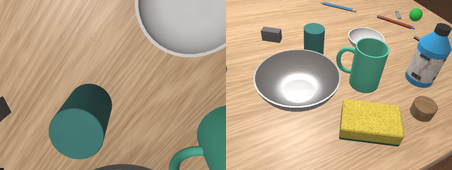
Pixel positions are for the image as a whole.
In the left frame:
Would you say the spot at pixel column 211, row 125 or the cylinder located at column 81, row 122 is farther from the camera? The spot at pixel column 211, row 125
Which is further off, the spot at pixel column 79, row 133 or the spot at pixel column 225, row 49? The spot at pixel column 225, row 49
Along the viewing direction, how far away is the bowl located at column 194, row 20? 25.8 cm
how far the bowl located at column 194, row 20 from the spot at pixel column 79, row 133 15.3 cm
